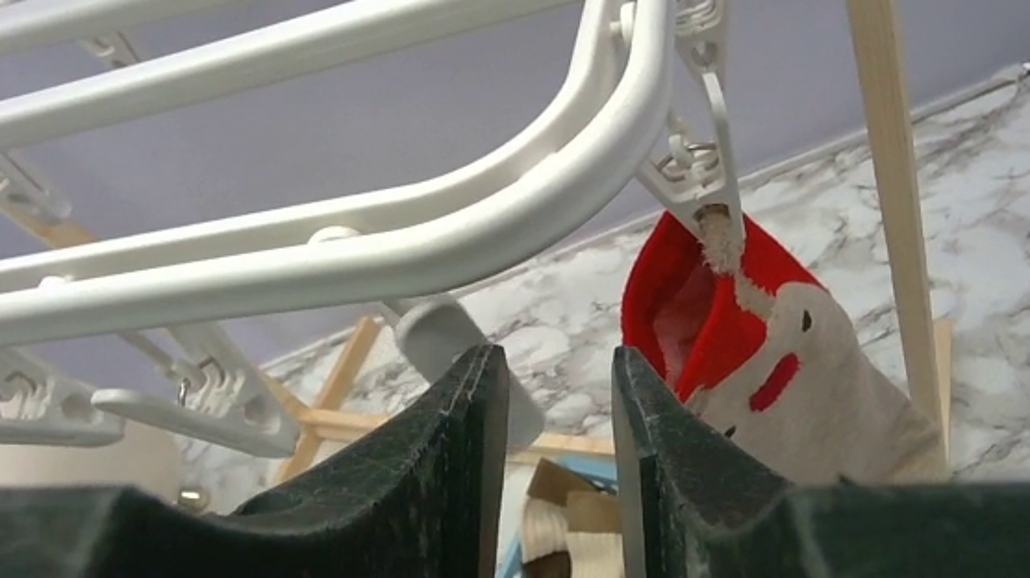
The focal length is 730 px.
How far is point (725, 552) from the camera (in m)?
0.044
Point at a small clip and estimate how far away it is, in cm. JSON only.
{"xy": [41, 406], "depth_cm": 20.3}
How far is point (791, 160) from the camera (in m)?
0.743
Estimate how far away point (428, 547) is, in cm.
7.8
